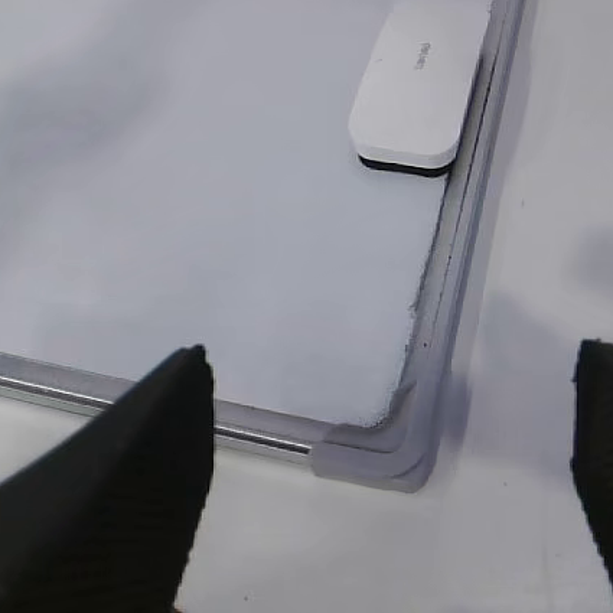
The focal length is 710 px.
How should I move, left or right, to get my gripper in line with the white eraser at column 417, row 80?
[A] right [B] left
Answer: [A]
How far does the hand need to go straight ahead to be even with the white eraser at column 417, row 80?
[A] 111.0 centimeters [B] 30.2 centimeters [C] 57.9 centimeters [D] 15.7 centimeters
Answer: [B]
